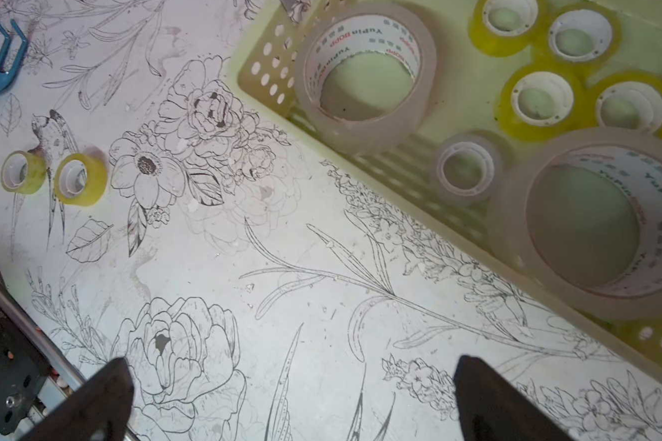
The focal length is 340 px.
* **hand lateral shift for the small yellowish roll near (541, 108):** right by 17.4 centimeters
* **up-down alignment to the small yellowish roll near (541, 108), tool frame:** up by 2.8 centimeters
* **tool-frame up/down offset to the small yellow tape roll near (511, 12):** up by 8.5 centimeters
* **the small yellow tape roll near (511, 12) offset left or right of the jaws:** right by 16.1 centimeters
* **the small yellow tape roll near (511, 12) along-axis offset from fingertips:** 22.1 centimeters
